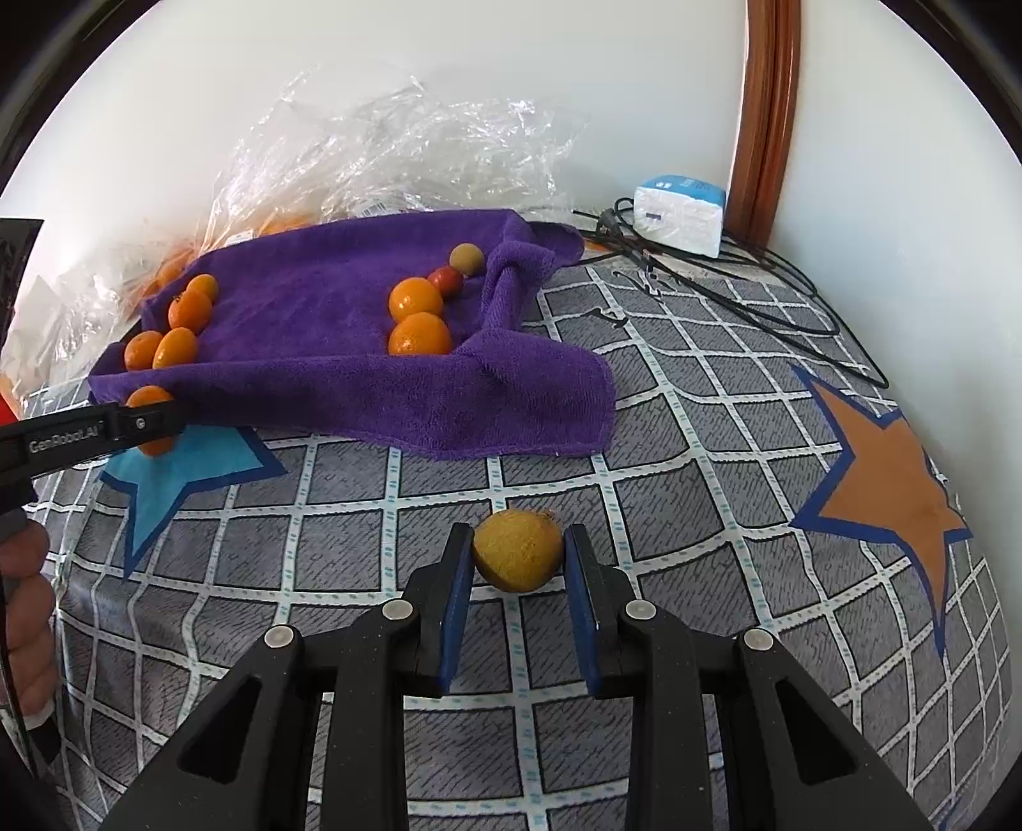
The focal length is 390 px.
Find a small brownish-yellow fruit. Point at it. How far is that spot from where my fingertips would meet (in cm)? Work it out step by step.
Where the fingertips would meet: pixel (522, 543), depth ≈ 12.9 cm
Small brownish-yellow fruit: pixel (516, 546), depth ≈ 9.9 cm
Ahead = object depth - fingertip depth = 9.9 - 12.9 = -3.0 cm
Right of the fingertips ≈ -0.2 cm
Down from the fingertips ≈ -0.8 cm
Straight-line distance = √(ahead² + right² + down²) = √((-3.0)² + (-0.2)² + (-0.8)²) = 3.1 cm
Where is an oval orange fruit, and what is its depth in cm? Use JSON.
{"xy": [420, 333], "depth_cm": 17.8}
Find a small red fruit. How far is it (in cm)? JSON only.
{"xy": [448, 281], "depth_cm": 23.2}
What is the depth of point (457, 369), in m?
0.15
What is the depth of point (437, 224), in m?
0.28
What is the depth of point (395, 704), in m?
0.05
